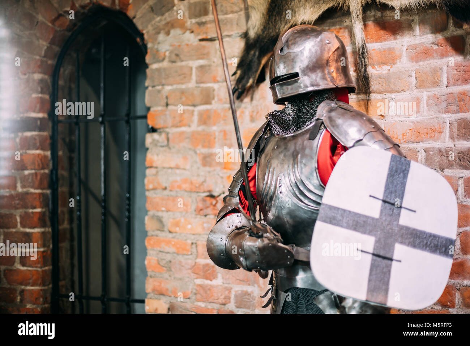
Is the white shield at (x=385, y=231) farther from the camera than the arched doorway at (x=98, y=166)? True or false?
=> false
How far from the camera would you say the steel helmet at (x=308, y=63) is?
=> About 179.2 centimeters from the camera.
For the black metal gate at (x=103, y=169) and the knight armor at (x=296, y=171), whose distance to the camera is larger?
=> The black metal gate is deeper.
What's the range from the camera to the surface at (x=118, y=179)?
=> Looks like 299.7 centimeters.
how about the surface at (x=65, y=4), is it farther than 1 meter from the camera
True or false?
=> true
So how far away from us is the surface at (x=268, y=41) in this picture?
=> Close to 223.7 centimeters.
